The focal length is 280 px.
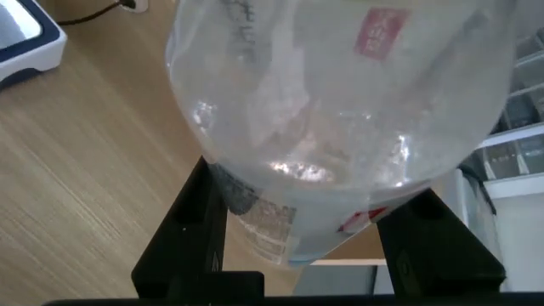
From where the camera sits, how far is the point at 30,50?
282 millimetres

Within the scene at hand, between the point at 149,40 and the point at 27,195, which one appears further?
the point at 149,40

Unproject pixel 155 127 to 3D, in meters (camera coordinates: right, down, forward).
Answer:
(-0.179, -0.038, 0.427)

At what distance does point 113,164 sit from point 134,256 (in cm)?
12.5

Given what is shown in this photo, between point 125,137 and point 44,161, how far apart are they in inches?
3.86

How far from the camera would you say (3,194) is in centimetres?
28.7

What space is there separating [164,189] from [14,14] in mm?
258

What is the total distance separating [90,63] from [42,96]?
79 mm

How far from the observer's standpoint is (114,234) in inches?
13.82

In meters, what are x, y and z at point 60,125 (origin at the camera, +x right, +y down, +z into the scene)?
(-0.260, -0.032, 0.339)

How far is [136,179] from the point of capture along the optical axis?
387 mm

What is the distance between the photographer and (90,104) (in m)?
0.369

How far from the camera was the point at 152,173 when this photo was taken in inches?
16.00

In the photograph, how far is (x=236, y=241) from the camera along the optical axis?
0.477m

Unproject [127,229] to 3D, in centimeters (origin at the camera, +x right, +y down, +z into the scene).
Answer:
(-19.0, 10.4, 36.2)

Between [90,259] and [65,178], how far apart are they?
101 mm

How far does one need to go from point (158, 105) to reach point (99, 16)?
0.501ft

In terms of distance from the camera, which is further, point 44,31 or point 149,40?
point 149,40

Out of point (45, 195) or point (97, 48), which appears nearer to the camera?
point (45, 195)

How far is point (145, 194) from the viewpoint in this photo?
1.286 ft

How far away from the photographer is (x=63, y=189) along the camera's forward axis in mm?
324
